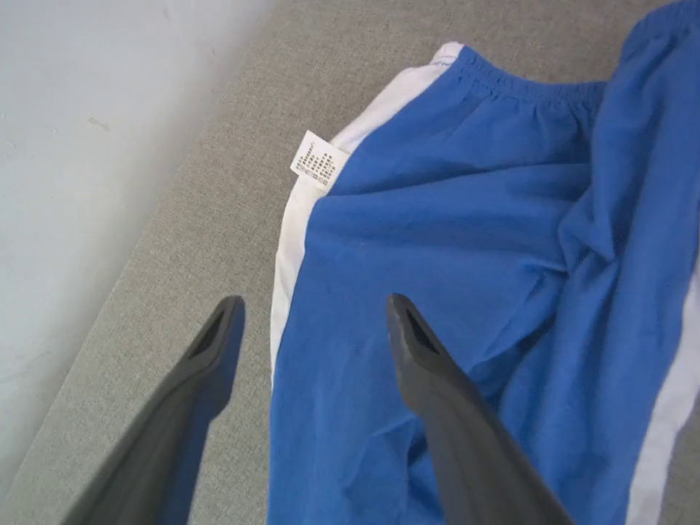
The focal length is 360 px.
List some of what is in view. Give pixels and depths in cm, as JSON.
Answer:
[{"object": "label", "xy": [319, 160], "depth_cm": 21.0}]

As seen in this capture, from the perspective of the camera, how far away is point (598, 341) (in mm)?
150

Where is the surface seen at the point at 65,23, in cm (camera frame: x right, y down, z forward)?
(-18.9, -16.0, 21.5)

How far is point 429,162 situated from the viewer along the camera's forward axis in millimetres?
190

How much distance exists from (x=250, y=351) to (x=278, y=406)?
0.04m

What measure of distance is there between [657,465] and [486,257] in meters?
0.11

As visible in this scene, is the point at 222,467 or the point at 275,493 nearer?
the point at 275,493

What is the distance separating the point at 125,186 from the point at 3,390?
23.6 cm

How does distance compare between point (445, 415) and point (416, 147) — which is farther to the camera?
point (416, 147)

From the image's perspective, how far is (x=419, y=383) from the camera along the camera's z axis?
8.0 centimetres

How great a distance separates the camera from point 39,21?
0.20m

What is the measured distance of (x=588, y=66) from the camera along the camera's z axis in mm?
192

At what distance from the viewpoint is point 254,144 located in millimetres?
244

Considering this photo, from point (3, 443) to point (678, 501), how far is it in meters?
0.57

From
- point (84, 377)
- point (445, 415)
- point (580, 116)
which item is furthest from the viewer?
point (84, 377)

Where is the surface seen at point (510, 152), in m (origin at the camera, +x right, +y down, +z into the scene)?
(0.081, -0.056, 0.183)

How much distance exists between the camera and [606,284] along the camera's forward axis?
149 millimetres

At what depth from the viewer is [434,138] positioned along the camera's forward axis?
0.19 meters
